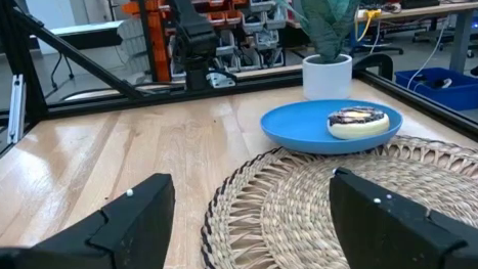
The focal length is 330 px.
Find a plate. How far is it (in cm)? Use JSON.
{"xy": [294, 124], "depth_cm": 52.9}
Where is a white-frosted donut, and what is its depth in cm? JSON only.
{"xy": [359, 122], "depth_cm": 44.7}
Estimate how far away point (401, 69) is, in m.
3.195
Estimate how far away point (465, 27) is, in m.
2.653
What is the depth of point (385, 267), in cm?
7.5
